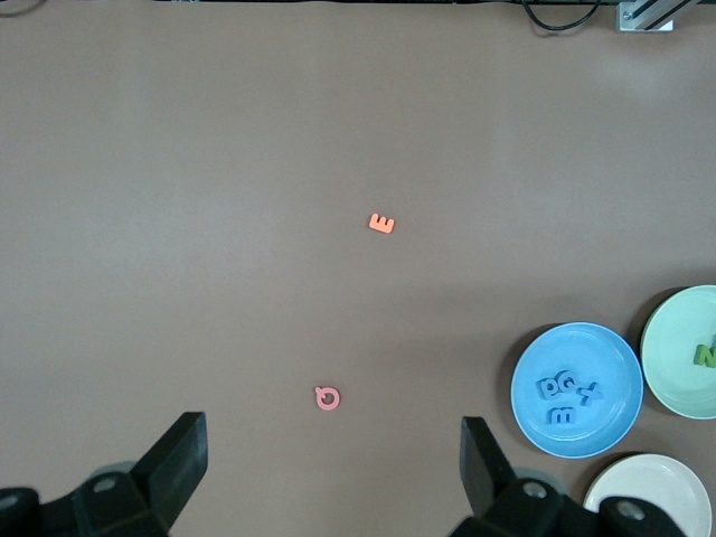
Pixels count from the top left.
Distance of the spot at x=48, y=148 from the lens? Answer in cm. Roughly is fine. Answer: Around 58 centimeters.
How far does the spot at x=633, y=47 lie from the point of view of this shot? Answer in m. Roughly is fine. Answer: Looks like 0.64 meters.
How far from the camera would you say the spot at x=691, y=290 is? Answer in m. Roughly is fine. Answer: I'd estimate 0.63 meters.
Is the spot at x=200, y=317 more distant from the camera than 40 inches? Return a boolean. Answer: false
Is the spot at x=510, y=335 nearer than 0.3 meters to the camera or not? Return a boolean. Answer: false
